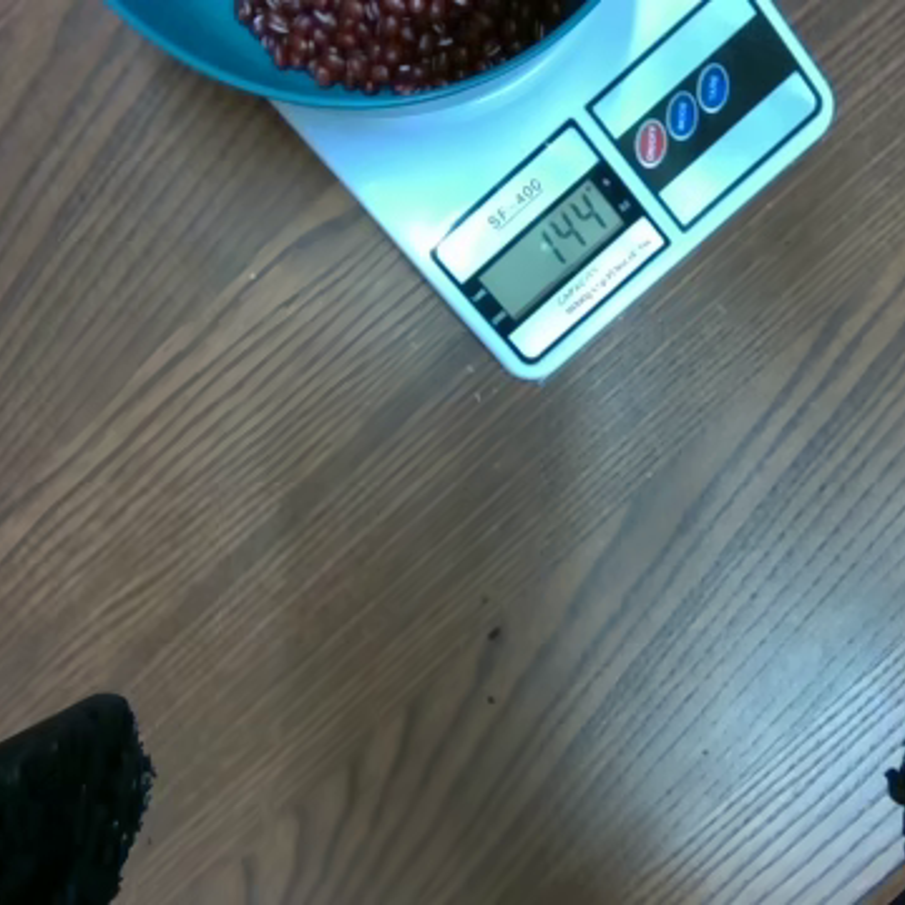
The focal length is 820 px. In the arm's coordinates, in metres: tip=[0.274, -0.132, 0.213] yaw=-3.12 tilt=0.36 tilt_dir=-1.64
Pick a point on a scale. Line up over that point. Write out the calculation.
Scale: pixel (559, 177)
Going straight down, the gripper lands at: (521, 485)
Gap right in the image: about 0.012 m
Gap up in the image: about 0.112 m
Image right, in the arm's axes = (cos(yaw), sin(yaw)) = (cos(-3.12), sin(-3.12)) = (-1.000, -0.022)
Image up, in the arm's axes = (-sin(yaw), cos(yaw)) = (0.022, -1.000)
Move = gap right * image right + gap up * image up = 0.012 * (-1.000, -0.022) + 0.112 * (0.022, -1.000) = (-0.010, -0.112) m
Goal = tip + move = (0.274, -0.132) + (-0.010, -0.112) = (0.264, -0.244) m
Length of the move = sqrt((-0.010)^2 + (-0.112)^2) = 0.112 m
Lined up already (within 0.02 m)? 0.112 >= 0.02, so no
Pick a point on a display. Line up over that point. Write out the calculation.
Display: pixel (576, 227)
Going straight down, the gripper lands at: (521, 485)
Gap right in the image: about 0.019 m
Gap up in the image: about 0.095 m
Image right, in the arm's axes = (cos(yaw), sin(yaw)) = (cos(-3.12), sin(-3.12)) = (-1.000, -0.022)
Image up, in the arm's axes = (-sin(yaw), cos(yaw)) = (0.022, -1.000)
Move = gap right * image right + gap up * image up = 0.019 * (-1.000, -0.022) + 0.095 * (0.022, -1.000) = (-0.017, -0.095) m
Goal = tip + move = (0.274, -0.132) + (-0.017, -0.095) = (0.257, -0.227) m
Length of the move = sqrt((-0.017)^2 + (-0.095)^2) = 0.097 m
Lined up already (within 0.02 m)? 0.097 >= 0.02, so no
